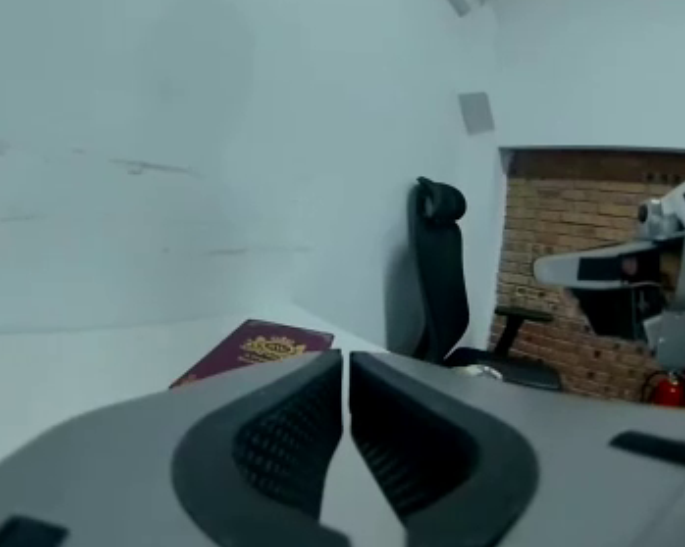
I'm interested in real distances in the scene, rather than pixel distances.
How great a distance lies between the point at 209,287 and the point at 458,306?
3.205 ft

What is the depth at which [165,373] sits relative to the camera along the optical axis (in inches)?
15.80

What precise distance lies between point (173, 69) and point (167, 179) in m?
0.206

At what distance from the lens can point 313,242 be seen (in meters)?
0.771

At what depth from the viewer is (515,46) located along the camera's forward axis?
1145 millimetres

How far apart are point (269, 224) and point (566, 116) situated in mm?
1464

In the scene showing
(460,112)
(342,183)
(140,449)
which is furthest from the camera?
(460,112)

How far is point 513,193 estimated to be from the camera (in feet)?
4.857

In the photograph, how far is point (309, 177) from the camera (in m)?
0.709

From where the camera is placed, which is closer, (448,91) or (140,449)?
(140,449)

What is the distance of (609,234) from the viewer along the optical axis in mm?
1189

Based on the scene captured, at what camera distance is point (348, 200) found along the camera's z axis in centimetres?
83.2

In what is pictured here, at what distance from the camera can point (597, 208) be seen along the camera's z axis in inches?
47.49

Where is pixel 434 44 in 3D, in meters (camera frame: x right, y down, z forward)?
(0.413, -0.982, 1.010)

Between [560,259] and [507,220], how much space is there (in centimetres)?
154.6

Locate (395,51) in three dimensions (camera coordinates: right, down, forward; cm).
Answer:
(18.8, -75.8, 83.2)

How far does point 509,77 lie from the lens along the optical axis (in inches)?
47.63

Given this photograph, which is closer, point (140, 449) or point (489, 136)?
point (140, 449)

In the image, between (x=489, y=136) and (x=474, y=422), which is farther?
(x=489, y=136)

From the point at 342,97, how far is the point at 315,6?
10.20 inches

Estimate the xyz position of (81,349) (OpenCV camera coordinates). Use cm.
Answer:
(-40.0, 13.9, 38.4)

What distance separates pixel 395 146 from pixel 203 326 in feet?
2.636

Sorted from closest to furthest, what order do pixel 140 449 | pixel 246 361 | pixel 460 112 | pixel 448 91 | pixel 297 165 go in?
pixel 140 449, pixel 246 361, pixel 297 165, pixel 448 91, pixel 460 112
